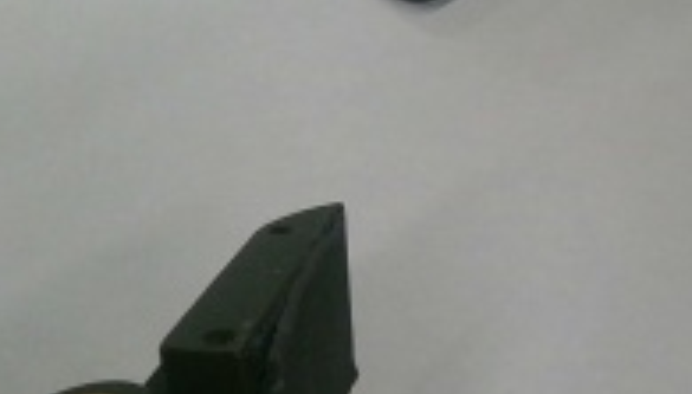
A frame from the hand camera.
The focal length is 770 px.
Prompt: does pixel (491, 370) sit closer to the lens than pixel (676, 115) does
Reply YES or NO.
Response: YES

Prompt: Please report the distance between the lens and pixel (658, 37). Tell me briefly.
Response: Depth: 23.3 cm.

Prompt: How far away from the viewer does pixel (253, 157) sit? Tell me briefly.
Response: Roughly 18.5 cm.

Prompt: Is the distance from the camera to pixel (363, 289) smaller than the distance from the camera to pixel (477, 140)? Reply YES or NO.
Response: YES

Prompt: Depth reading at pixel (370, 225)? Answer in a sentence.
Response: The camera is 18.1 cm from pixel (370, 225).

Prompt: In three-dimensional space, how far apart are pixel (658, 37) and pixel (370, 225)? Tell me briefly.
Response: Somewhere around 12.0 cm.

